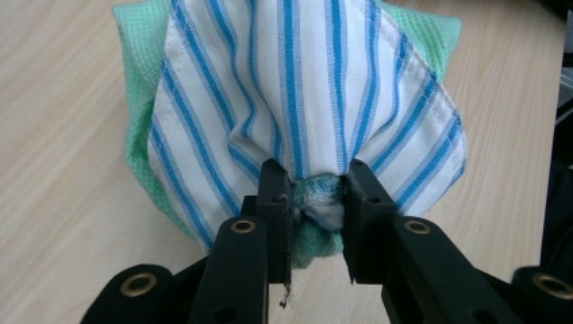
**Question:** Which is further into the scene, the mint-green waffle-weave cloth at pixel (x=139, y=54) or point (x=30, y=51)?
**Answer:** point (x=30, y=51)

**Question:** Which is further into the scene, point (x=322, y=147) or point (x=75, y=62)?
**Answer:** point (x=75, y=62)

**Question:** Which is further into the scene, point (x=384, y=223) or point (x=39, y=265)?
**Answer:** point (x=39, y=265)

**Question:** What's the distance to point (x=96, y=34) from the camera position? Roughly is fine.
**Answer:** approx. 200 mm

**Question:** How far away from the viewer does point (x=88, y=34) sit? Roughly is fine.
**Answer:** approx. 199 mm

